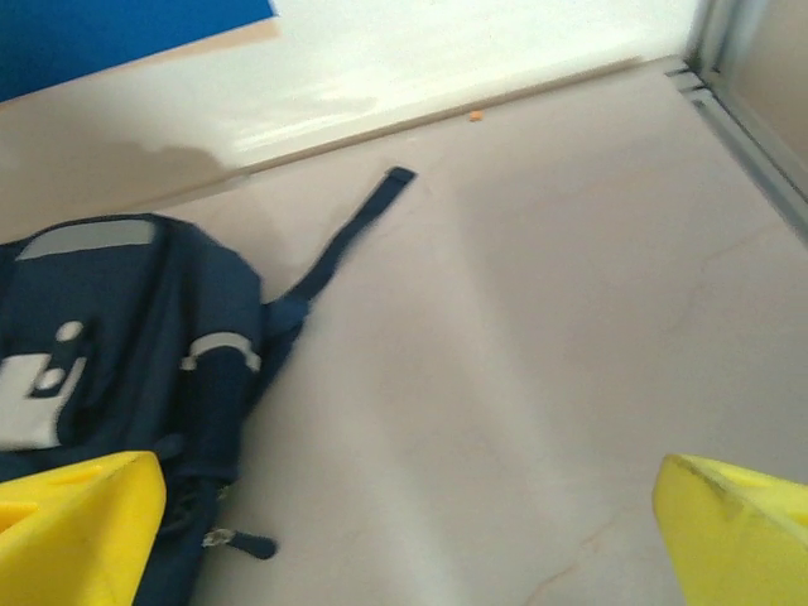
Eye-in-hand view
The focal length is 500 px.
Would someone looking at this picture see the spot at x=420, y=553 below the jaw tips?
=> Yes.
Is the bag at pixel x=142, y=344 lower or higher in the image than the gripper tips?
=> Higher.
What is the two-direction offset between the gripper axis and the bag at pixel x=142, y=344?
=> Left: 17.4 centimeters; down: 9.7 centimeters.
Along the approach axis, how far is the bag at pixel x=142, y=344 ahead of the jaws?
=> 20.6 centimeters.
